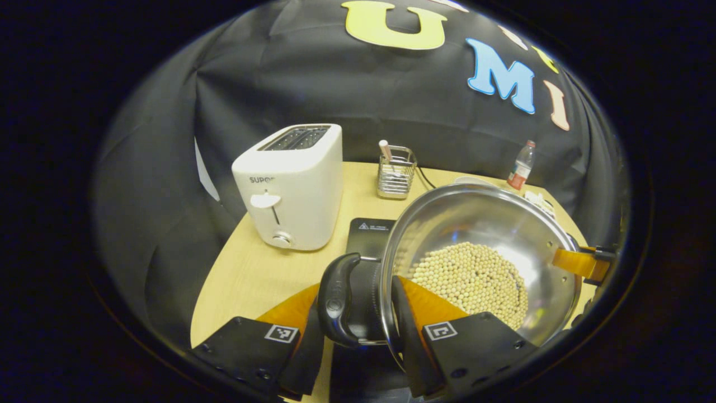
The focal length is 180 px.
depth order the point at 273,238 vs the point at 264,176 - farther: point at 273,238
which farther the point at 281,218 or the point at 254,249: point at 254,249
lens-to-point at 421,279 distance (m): 0.189
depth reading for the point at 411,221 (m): 0.174
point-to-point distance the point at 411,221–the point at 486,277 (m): 0.157
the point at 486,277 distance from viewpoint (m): 0.180
